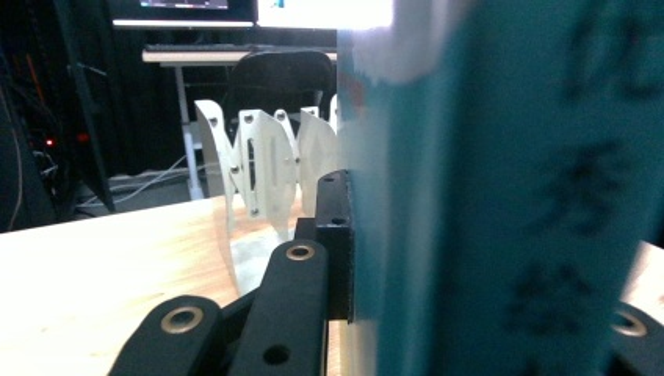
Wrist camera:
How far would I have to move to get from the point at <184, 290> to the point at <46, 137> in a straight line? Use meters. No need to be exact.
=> around 1.74 meters
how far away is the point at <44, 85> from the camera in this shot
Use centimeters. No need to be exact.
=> around 158 centimeters
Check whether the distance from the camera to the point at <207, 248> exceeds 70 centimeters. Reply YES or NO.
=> NO
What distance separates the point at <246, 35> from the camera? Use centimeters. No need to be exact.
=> around 174 centimeters
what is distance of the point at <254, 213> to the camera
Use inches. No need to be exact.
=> around 16 inches
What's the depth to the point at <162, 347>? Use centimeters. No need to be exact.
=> around 6 centimeters
